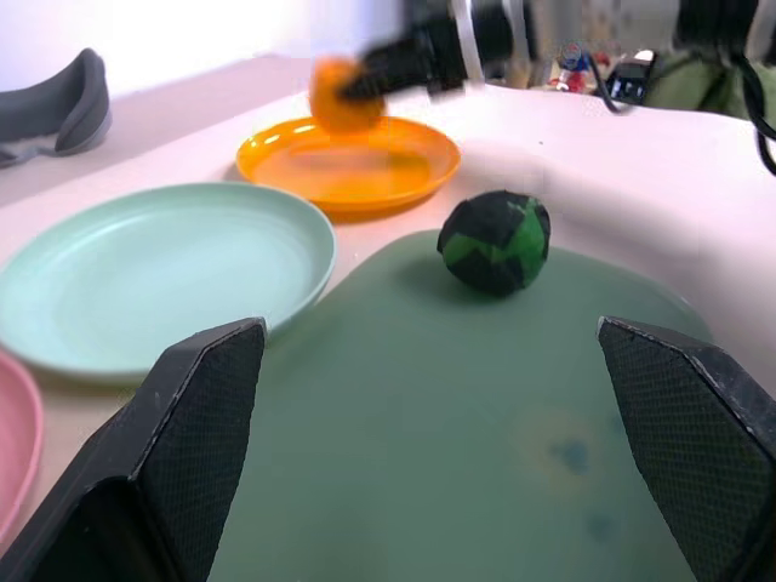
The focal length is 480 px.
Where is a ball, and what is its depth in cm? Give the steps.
Position in the image: (496, 240)
Endpoints: (449, 216), (543, 263)
Size in the image = sqrt((543 - 449)^2 + (263 - 216)^2) = 105 px
Actual size: about 5.9 cm
Distance from the camera = focal length * actual size / size in the image = 480 * 5.9 / 105 = 27.0 cm
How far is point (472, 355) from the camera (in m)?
0.246
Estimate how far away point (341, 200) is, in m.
0.351
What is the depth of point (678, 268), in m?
0.317
